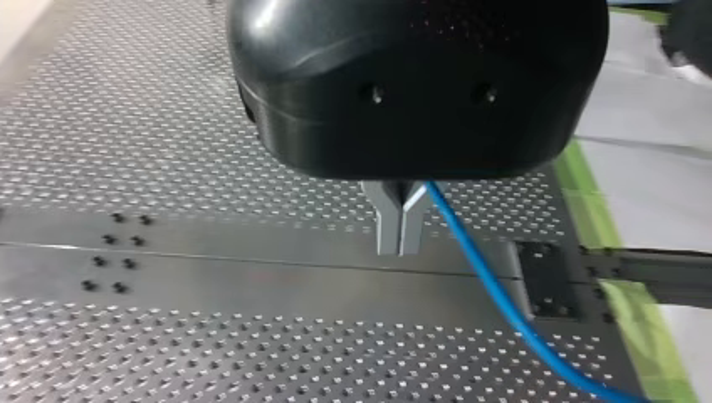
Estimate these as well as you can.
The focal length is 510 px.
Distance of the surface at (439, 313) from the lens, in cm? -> 52.2 cm
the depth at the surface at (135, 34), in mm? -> 818 mm
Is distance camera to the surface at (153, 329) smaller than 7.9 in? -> No
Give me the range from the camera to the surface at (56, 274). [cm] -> 51.3 cm
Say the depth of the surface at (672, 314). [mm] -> 538 mm
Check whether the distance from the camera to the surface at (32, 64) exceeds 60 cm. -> Yes
